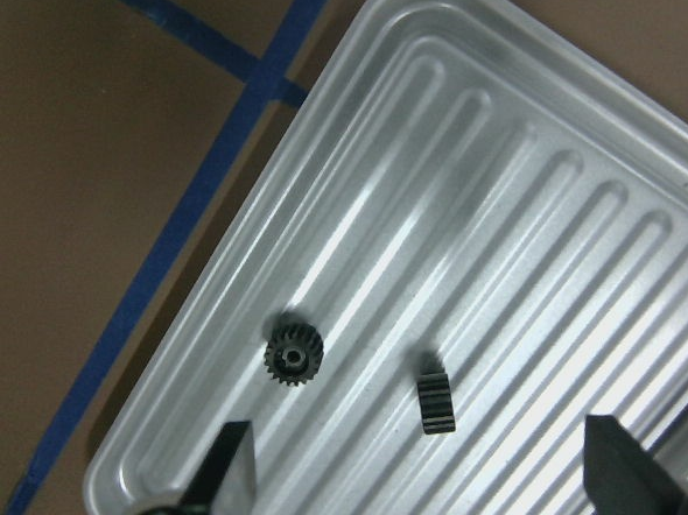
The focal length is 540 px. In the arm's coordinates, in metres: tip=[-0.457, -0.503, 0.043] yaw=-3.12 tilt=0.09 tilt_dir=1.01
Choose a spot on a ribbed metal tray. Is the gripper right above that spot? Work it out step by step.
Ribbed metal tray: at (525, 189)
Where the gripper would land: (413, 364)
Offset right in the picture ~ 0.040 m
Offset up in the picture ~ 0.068 m
Picture right, in the arm's axes = (cos(yaw), sin(yaw)) = (cos(-3.12), sin(-3.12)) = (-1.000, -0.022)
Picture up, in the arm's axes = (-sin(yaw), cos(yaw)) = (0.022, -1.000)
Move = offset right * picture right + offset up * picture up = 0.040 * (-1.000, -0.022) + 0.068 * (0.022, -1.000) = (-0.039, -0.069) m
Goal = tip + move = (-0.457, -0.503) + (-0.039, -0.069) = (-0.496, -0.572) m
Distance to move = sqrt((-0.039)**2 + (-0.069)**2) = 0.079 m
Lined up (within 0.02 m)? 0.079 >= 0.02, so no
